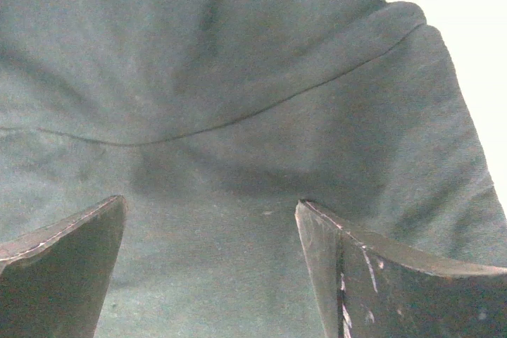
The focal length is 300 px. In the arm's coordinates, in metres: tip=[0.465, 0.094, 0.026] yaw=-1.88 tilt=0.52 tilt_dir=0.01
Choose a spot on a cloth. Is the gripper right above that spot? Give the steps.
Cloth: pixel (211, 141)
Going straight down, the gripper lands at: (219, 190)
Error right in the picture ≈ -0.004 m
Error up in the picture ≈ 0.027 m
Picture right, in the arm's axes = (cos(yaw), sin(yaw)) = (cos(-1.88), sin(-1.88)) = (-0.304, -0.953)
Picture up, in the arm's axes = (-sin(yaw), cos(yaw)) = (0.953, -0.304)
Move = error right × picture right + error up × picture up = -0.004 × (-0.304, -0.953) + 0.027 × (0.953, -0.304) = (0.027, -0.004) m
Target = tip + move = (0.465, 0.094) + (0.027, -0.004) = (0.492, 0.090) m
Length of the move = √(0.027² + (-0.004)²) = 0.027 m
Lined up (within 0.02 m)? 0.027 ≥ 0.02, so no
